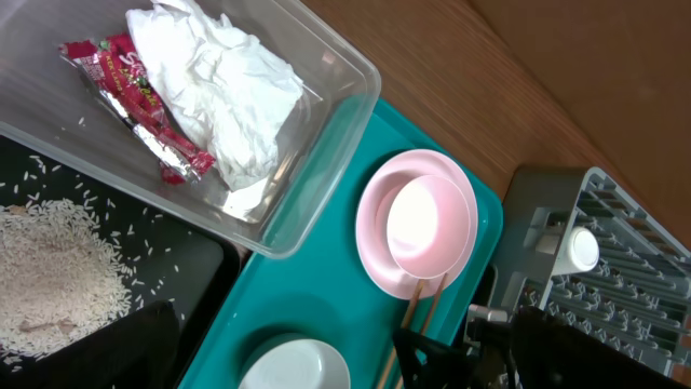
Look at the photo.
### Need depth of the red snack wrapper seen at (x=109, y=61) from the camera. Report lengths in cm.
About 27.2cm from the camera.

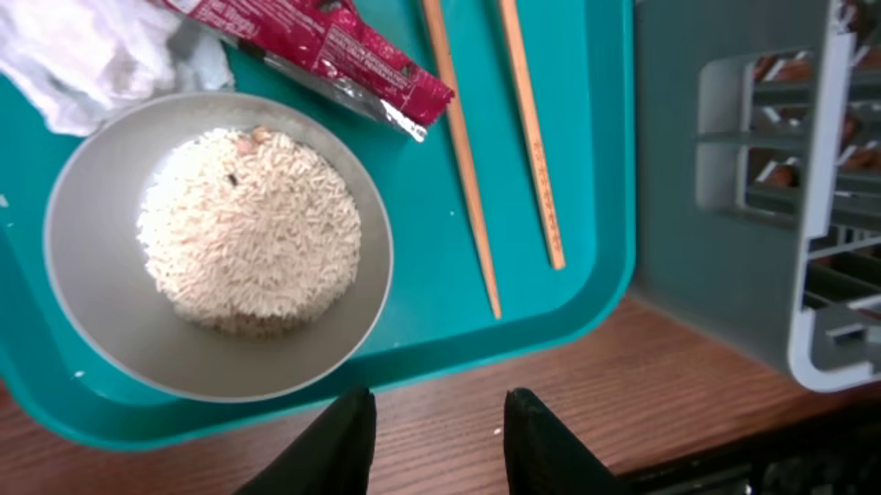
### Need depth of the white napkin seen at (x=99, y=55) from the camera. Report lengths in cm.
About 15.8cm from the camera.

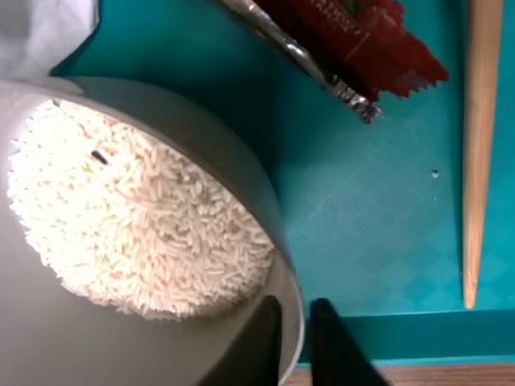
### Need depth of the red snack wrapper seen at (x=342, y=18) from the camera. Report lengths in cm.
About 7.6cm from the camera.

